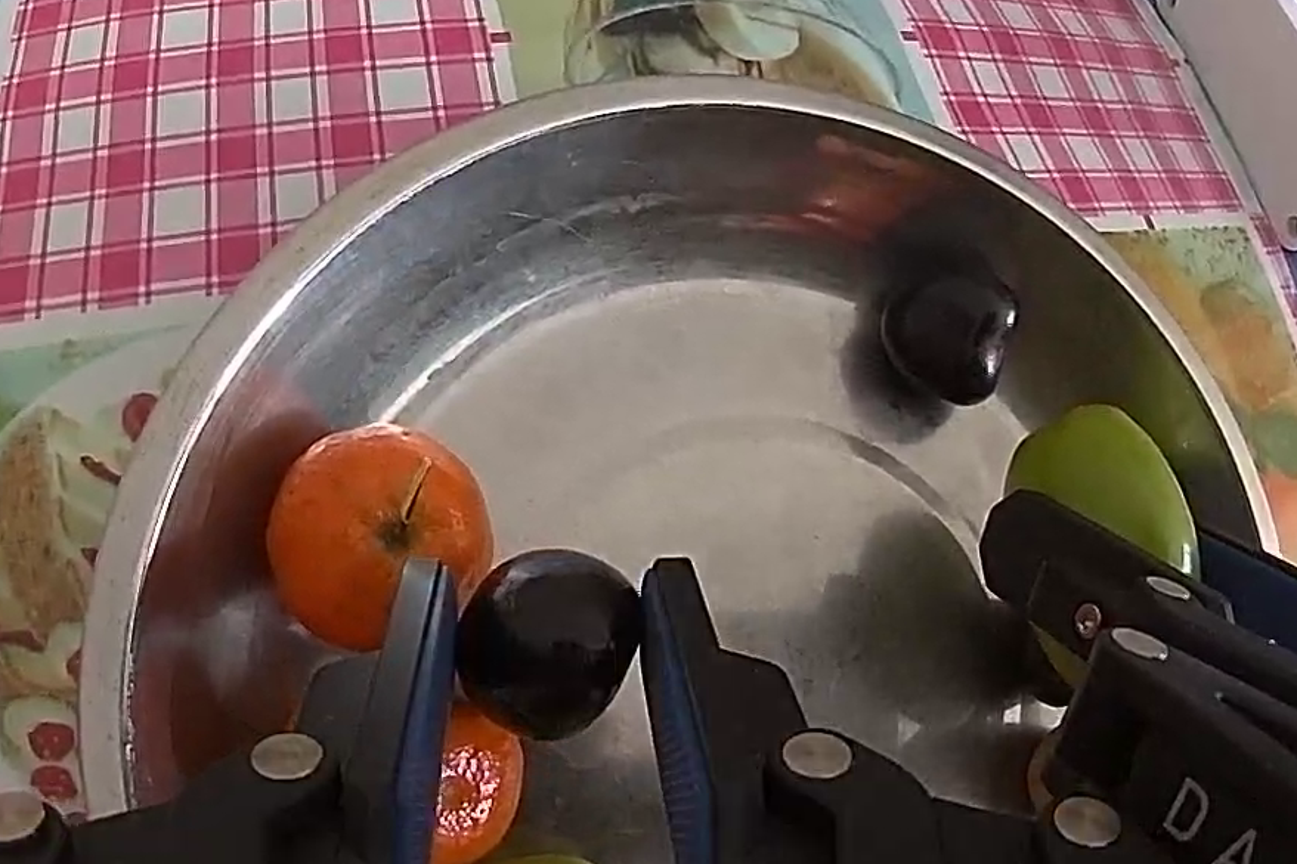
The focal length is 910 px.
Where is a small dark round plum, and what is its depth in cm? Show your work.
Pixel: (547, 635)
Opposite edges: (468, 601), (623, 678)
Size in the image = √((623 - 468)² + (678 - 601)²) = 173 px
Real size ≈ 2.3 cm
Depth = focal length × real size / size in the image = 910 × 2.3 / 173 = 12.1 cm
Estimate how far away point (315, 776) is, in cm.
7.5
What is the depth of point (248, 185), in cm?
18.7
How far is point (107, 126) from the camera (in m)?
0.188
